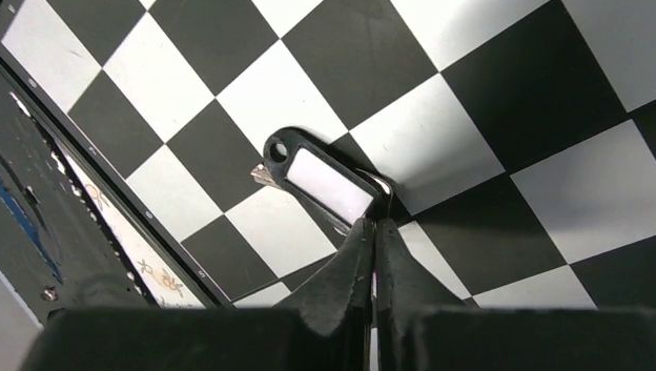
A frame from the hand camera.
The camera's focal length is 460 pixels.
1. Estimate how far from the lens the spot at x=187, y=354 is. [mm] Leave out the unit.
33
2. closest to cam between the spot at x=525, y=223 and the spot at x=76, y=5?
spot at x=525, y=223
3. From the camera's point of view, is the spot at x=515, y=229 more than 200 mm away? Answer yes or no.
No
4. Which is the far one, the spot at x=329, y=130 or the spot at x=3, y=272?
spot at x=3, y=272
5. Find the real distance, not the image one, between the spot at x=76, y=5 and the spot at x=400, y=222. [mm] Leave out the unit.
138
